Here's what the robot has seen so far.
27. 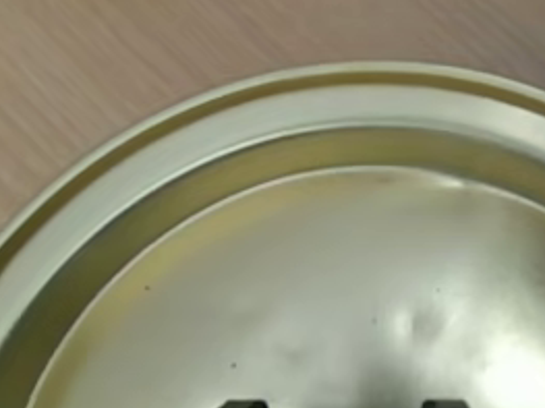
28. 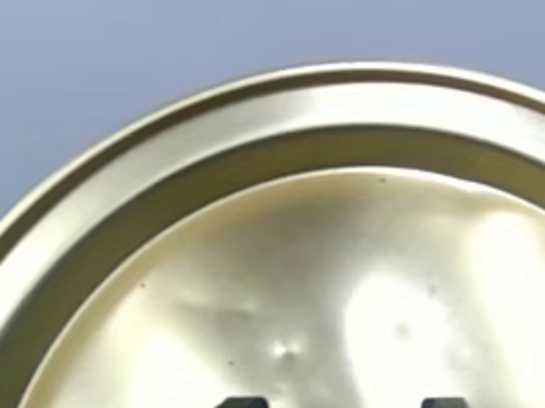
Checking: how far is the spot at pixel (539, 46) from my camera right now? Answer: 38.6 centimetres
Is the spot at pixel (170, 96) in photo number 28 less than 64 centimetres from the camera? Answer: Yes
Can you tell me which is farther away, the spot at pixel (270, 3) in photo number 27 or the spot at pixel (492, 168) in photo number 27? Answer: The spot at pixel (270, 3) in photo number 27
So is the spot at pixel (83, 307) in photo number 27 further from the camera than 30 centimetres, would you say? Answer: No
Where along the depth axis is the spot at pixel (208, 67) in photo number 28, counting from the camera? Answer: 35.6 centimetres
